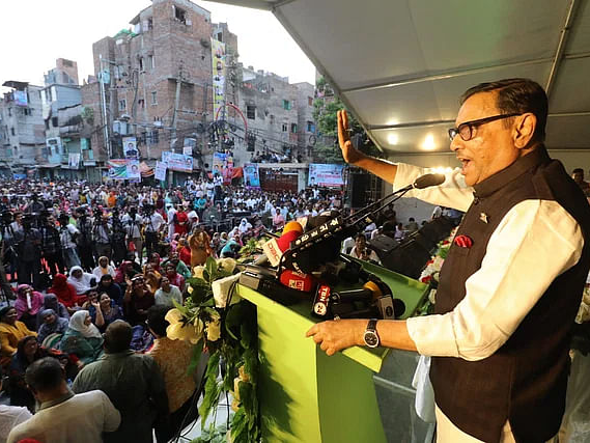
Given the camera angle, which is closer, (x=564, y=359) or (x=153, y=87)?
(x=564, y=359)

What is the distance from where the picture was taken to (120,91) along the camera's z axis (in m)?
23.6

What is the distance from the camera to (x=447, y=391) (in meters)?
1.11

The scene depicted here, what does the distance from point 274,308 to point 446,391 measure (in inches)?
28.0

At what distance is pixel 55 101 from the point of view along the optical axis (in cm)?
2595

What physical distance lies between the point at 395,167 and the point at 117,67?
28.5m

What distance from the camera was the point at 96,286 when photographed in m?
5.37

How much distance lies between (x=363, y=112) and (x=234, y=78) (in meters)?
19.9

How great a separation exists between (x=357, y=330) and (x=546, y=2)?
447 cm

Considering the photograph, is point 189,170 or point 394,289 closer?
point 394,289

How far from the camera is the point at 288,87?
29.4 metres

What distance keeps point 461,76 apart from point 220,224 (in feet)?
35.8

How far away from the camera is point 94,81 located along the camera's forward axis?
78.2 ft

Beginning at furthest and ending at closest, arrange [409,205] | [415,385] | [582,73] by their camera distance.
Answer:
[409,205]
[582,73]
[415,385]

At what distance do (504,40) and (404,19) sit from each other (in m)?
1.47

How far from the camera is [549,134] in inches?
305

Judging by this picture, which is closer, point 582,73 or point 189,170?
point 582,73

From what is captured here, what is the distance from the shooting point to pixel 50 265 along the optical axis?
24.9 feet

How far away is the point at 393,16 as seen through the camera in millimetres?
3889

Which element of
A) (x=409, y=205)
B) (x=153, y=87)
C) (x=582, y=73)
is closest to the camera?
(x=582, y=73)

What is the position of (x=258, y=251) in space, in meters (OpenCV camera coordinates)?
(-0.20, 0.16, 1.68)

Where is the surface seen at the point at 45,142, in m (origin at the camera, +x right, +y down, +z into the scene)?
(-20.81, -6.57, 26.07)

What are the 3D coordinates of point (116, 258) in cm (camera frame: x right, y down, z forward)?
(-495, 104, 865)
